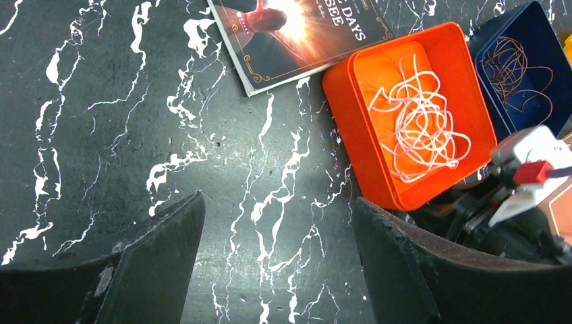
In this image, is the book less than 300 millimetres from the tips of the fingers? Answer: yes
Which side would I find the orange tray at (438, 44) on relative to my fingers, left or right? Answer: right
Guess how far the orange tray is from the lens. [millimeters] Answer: about 394 millimetres
